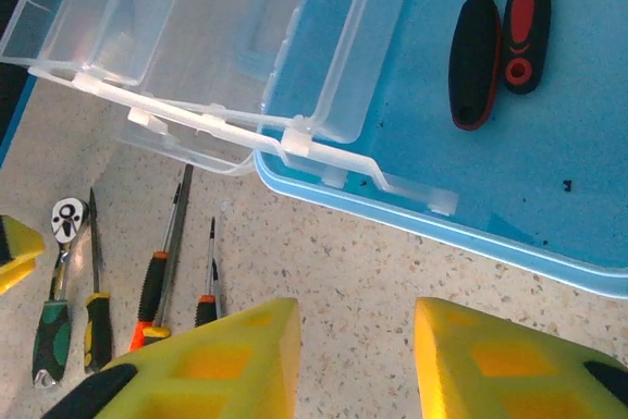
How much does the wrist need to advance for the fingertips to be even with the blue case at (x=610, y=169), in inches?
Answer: That'd be 3.1 in.
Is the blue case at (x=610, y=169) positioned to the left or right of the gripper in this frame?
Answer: Confirmed: right.
